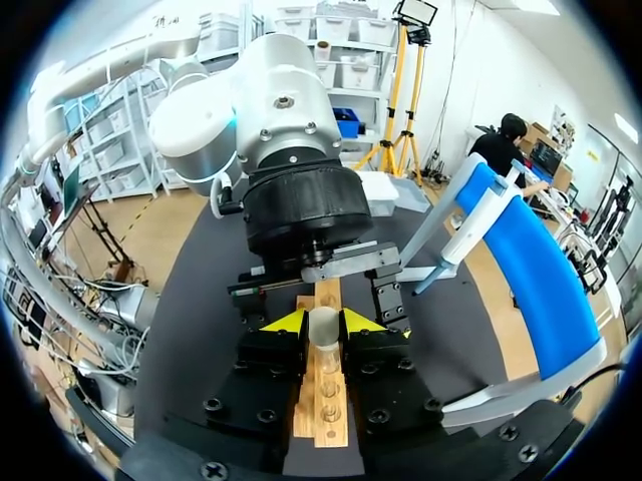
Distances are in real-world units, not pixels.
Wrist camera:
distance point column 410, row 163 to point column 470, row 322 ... 234.2 centimetres.
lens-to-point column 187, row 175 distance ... 21.7 centimetres.
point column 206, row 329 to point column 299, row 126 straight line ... 35.5 centimetres.
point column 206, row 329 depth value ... 30.6 centimetres.
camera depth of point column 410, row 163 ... 229.4 centimetres.
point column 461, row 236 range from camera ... 20.1 centimetres.
